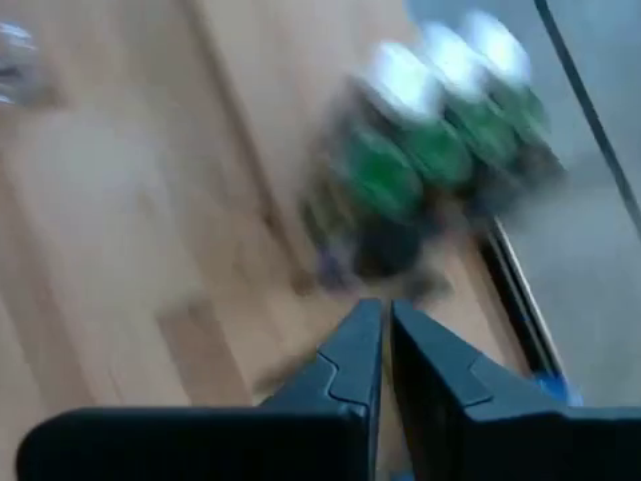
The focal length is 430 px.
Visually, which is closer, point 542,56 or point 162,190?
point 162,190

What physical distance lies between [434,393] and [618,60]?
2.40m

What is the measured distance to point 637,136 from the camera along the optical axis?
181.2cm

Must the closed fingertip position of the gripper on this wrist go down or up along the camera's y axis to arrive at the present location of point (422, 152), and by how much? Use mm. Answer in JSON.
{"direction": "up", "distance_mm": 74}

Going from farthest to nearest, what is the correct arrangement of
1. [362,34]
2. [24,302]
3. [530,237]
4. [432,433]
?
[530,237]
[362,34]
[24,302]
[432,433]

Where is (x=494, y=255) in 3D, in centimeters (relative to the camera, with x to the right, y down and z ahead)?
(18.2, 1.6, 44.1)

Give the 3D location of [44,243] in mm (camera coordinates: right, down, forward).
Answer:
(-204, 3, 331)

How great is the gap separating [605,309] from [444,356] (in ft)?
5.97

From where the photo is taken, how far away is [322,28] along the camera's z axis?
0.39 meters

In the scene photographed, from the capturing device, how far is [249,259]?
1.232 ft

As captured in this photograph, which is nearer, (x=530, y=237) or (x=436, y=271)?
(x=436, y=271)

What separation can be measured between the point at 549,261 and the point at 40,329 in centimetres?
156.4

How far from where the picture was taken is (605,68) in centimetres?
183.3

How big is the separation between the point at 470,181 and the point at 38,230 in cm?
31.4

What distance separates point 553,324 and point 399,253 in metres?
1.44

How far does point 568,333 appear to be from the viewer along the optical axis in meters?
1.46

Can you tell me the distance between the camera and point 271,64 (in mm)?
368

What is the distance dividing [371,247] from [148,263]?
0.635 ft

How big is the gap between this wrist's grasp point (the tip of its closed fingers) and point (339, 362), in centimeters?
4.0

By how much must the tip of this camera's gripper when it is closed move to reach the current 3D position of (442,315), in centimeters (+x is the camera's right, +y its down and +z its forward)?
(10.5, 5.6, 31.4)

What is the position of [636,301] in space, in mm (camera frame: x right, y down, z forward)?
(1237, 238, 1607)

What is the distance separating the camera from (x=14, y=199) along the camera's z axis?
331 millimetres

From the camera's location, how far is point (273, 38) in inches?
14.72

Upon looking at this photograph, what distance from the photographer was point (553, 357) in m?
0.44

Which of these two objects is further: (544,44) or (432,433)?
(544,44)

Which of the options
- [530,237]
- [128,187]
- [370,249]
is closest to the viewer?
[370,249]

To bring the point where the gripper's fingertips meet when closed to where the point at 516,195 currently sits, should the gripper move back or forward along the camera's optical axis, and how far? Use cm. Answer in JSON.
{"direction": "forward", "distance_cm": 17.9}
